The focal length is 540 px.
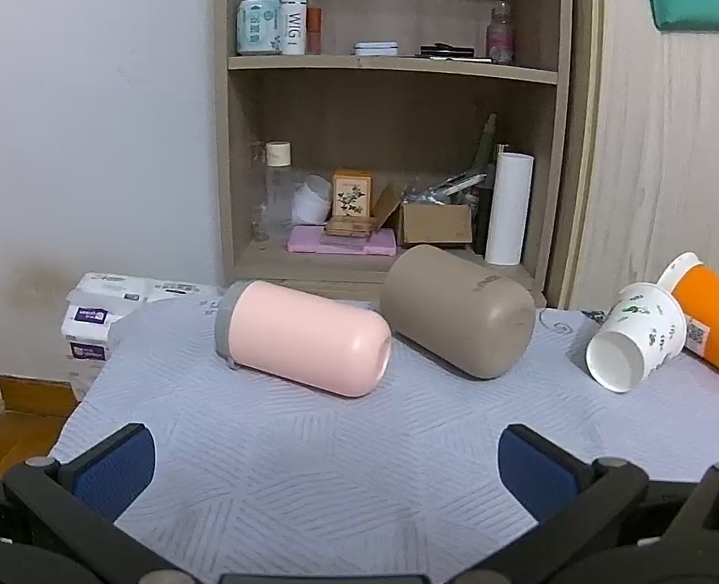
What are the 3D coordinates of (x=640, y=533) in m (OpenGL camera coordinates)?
(0.055, -0.046, -0.086)

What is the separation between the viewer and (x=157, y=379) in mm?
365

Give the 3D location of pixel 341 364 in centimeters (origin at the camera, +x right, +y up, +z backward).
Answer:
(-1.2, -4.7, -34.5)

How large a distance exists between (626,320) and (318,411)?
239mm

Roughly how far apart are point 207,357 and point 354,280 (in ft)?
1.321

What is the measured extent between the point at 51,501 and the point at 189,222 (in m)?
1.104

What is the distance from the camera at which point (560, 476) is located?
0.108 metres

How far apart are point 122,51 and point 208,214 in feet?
1.325

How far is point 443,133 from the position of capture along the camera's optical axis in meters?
0.971

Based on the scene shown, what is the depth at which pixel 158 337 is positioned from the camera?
1.380 ft

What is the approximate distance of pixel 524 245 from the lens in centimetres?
83.9

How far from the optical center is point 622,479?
8.6 cm

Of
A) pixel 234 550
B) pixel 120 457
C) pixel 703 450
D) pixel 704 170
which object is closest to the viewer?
pixel 120 457

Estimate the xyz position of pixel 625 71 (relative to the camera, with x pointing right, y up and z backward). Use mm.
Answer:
(353, 288, -601)

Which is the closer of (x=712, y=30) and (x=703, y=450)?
(x=703, y=450)

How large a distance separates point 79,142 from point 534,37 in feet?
3.078

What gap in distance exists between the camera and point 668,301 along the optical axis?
1.279ft

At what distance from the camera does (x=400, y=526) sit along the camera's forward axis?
0.842 feet

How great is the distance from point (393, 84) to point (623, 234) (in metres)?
0.493

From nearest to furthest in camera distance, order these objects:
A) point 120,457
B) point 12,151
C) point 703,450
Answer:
point 120,457
point 703,450
point 12,151

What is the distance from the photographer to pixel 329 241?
2.837ft

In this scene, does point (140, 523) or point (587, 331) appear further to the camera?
point (587, 331)

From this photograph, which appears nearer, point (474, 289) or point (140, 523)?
point (140, 523)
